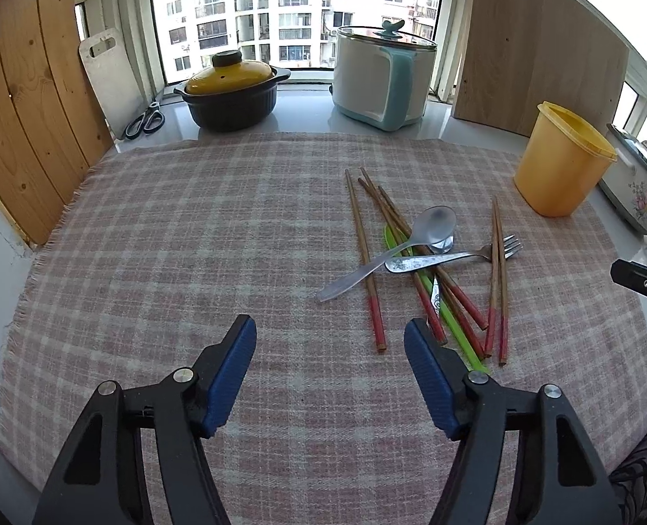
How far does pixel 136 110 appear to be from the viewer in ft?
1.429

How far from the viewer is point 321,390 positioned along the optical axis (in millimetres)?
192

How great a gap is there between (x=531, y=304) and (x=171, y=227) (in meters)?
0.402

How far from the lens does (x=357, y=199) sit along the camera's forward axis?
305 mm

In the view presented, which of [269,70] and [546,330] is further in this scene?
[269,70]

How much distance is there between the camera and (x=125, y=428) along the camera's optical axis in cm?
5.5

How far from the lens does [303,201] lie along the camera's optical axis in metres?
0.300

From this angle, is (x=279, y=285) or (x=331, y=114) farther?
(x=331, y=114)

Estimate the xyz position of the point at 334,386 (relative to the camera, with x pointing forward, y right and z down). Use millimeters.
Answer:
(194, 8, 94)

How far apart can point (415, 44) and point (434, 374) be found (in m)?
0.412

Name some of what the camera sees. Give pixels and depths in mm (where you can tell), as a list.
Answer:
- yellow tub (561,166)
- yellow lid (230,77): 326 mm
- checked cloth (191,245): 262 mm
- fork (457,259): 249 mm
- steel spoon (435,229): 271 mm
- green stick (453,322): 220 mm

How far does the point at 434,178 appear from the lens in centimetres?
33.5

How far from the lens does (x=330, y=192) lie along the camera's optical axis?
311 millimetres

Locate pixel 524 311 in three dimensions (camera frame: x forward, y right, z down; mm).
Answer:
(229, 207, 53)

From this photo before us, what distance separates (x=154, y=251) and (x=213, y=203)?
8.8cm

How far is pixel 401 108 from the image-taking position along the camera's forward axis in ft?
1.088

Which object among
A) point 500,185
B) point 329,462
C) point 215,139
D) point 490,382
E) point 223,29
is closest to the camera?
point 490,382

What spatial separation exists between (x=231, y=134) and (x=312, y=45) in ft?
1.018
